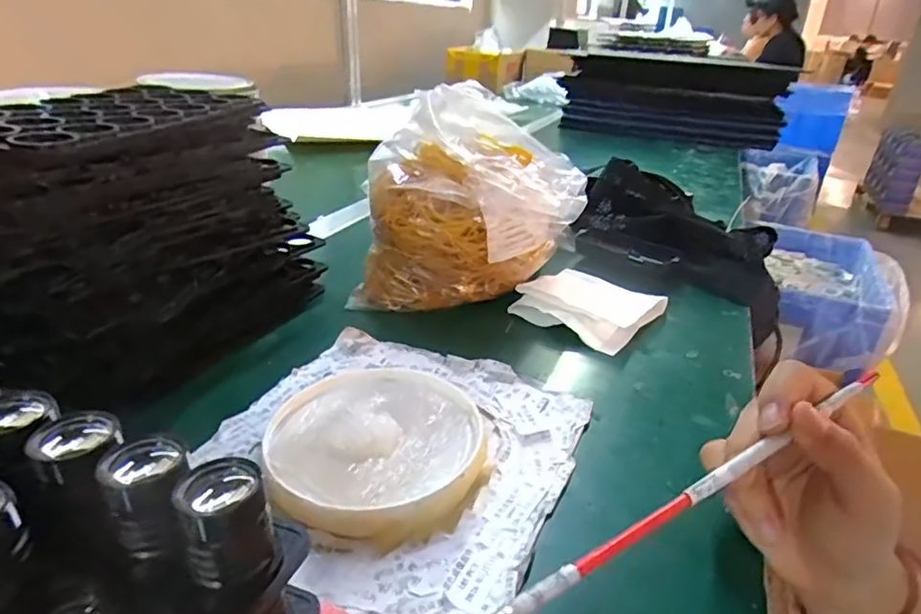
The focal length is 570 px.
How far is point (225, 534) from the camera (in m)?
0.152
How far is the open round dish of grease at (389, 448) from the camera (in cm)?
32.1
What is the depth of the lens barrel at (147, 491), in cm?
17.0
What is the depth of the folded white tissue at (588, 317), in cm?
50.0
